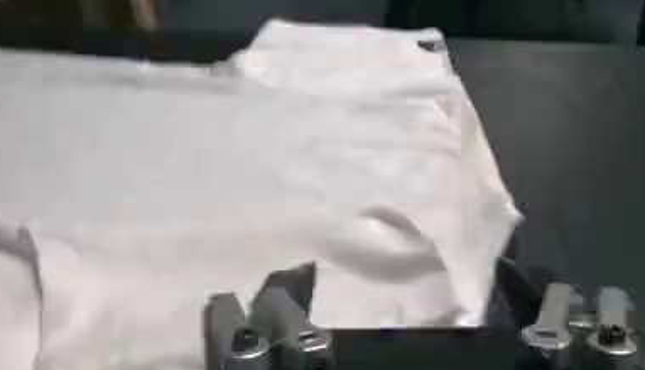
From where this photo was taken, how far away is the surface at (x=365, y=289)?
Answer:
10.6 inches
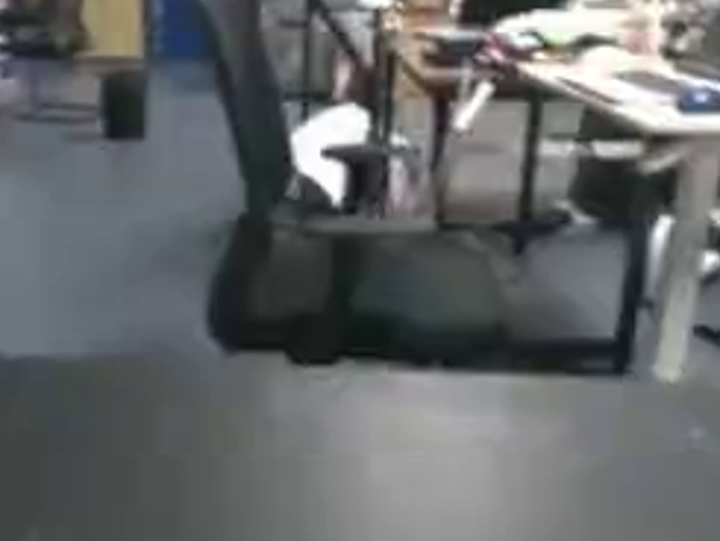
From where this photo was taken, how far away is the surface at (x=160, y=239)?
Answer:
146.4 inches
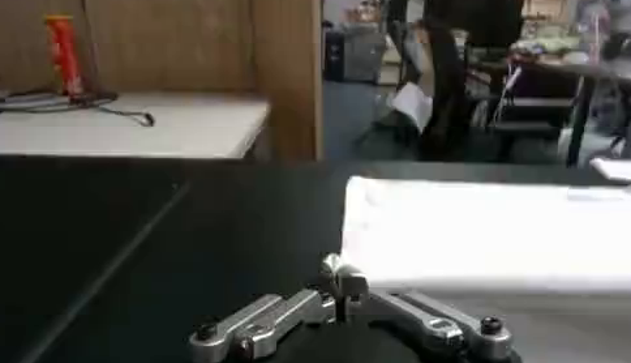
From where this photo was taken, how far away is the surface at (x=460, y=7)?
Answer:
91.4 inches
